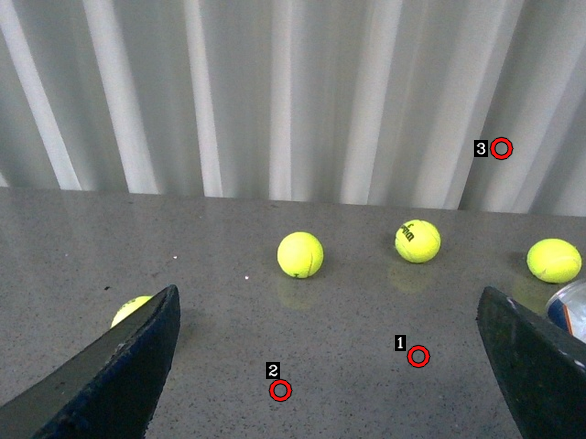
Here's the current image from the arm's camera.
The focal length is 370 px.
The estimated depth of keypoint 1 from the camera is 0.43 m.
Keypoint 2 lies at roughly 0.38 m from the camera.
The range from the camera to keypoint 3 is 0.69 m.
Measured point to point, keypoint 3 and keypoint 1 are 0.47 m apart.
